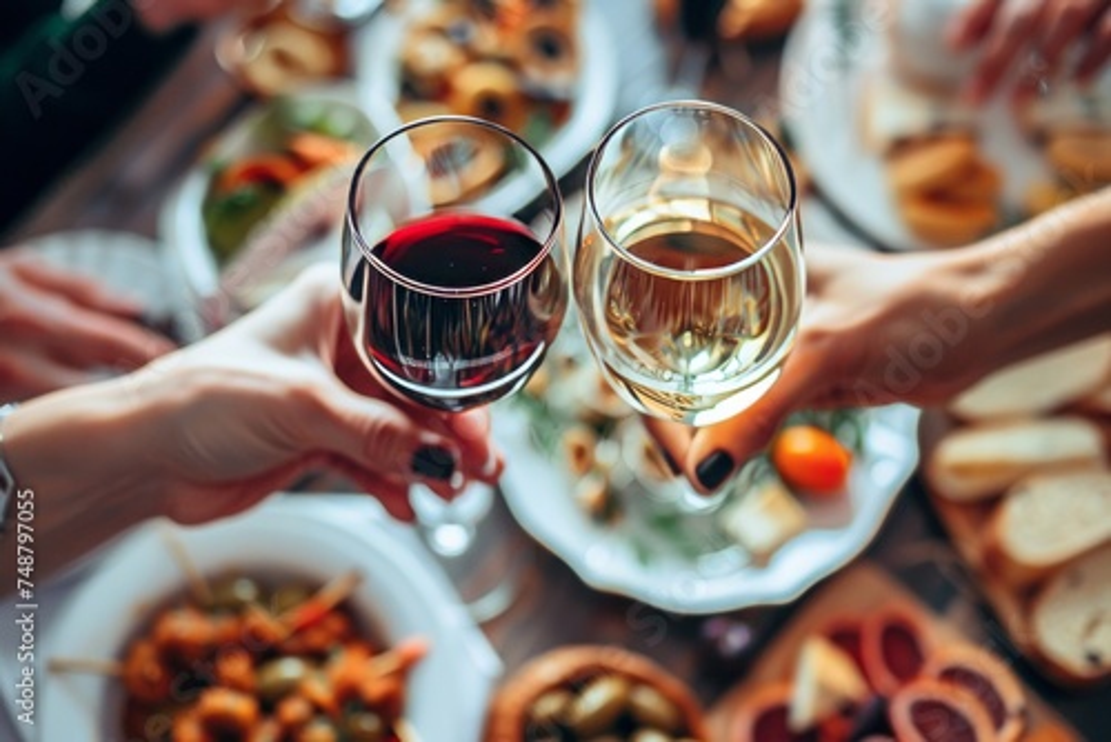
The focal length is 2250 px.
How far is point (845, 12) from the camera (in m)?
1.41
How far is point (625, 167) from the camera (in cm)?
106.9
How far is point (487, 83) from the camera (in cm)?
142.7
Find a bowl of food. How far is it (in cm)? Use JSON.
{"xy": [269, 196], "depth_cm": 139.3}
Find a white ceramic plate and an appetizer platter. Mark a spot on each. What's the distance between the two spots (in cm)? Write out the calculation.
White ceramic plate: pixel (698, 543), depth ~ 127.7 cm
Appetizer platter: pixel (645, 509), depth ~ 128.9 cm
Gap in the image plane ~ 3.5 cm
Depth gap = 128.9 - 127.7 = 1.2 cm
Distance = sqrt(gap in the image plane**2 + depth gap**2) = sqrt(3.5**2 + 1.2**2) = 3.7 cm
